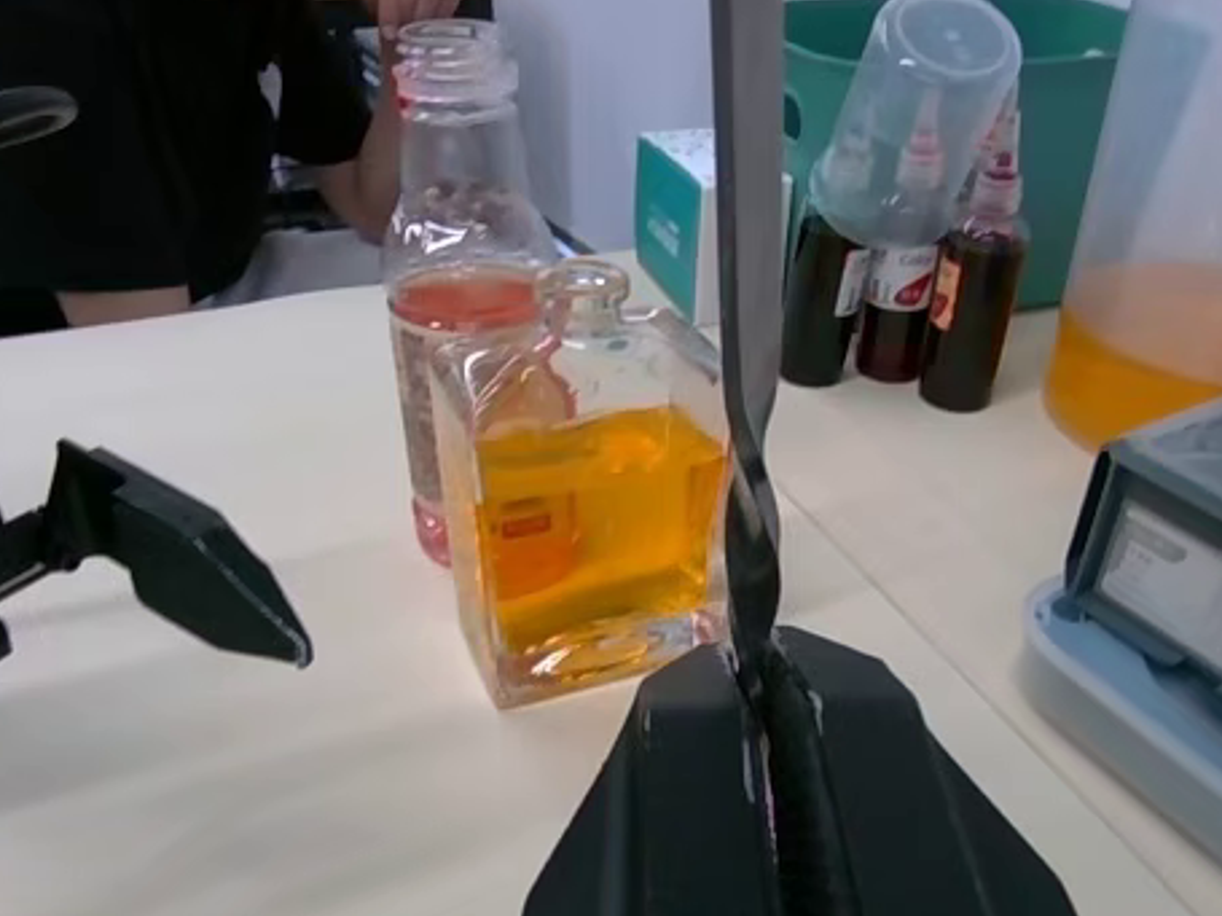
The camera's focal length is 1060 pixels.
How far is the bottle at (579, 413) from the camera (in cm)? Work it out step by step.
Actual size ≈ 14.0 cm
Endpoints: (562, 265), (610, 679)
Size in pixels = √((610 - 562)² + (679 - 265)²) = 417 px
Depth = focal length · actual size / size in pixels = 1060 · 14.0 / 417 = 35.6 cm
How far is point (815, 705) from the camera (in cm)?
7.7
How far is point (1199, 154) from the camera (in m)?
0.431
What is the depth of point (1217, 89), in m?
0.415
